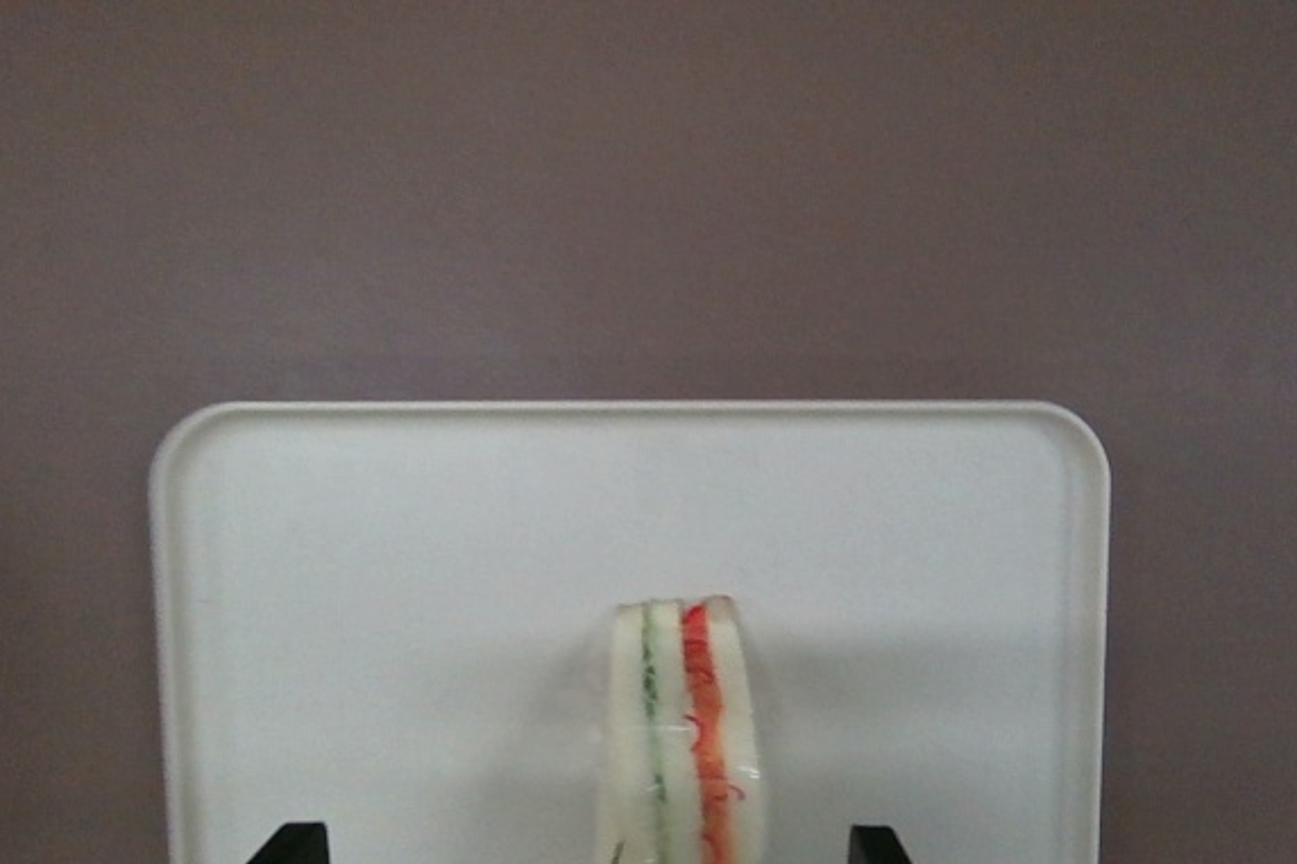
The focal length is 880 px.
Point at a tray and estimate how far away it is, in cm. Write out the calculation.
Position in the image: (386, 590)
Opposite edges: (164, 738), (1100, 738)
Apparent size = 1100 − 164 = 936 px
True size ≈ 38.4 cm
Depth = focal length × true size / apparent size = 880 × 38.4 / 936 = 36.1 cm
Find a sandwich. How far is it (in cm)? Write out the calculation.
Position in the image: (683, 794)
Opposite edges: (599, 797), (766, 802)
Apparent size = √((766 − 599)² + (802 − 797)²) = 167 px
True size ≈ 6.0 cm
Depth = focal length × true size / apparent size = 880 × 6.0 / 167 = 31.6 cm
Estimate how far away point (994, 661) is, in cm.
36.8
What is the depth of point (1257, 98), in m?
0.361
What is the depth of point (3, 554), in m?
0.337
